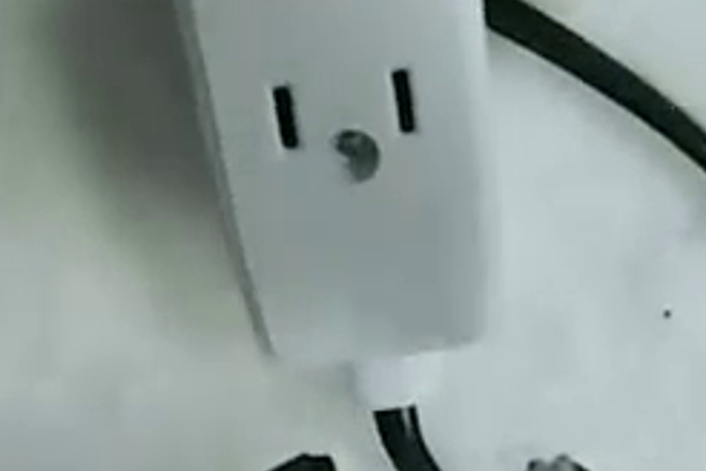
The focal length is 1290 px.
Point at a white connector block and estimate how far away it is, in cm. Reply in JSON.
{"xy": [331, 4], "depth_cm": 12.7}
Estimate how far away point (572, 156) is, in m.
0.158
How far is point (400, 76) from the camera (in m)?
0.130
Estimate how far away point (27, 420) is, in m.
0.162
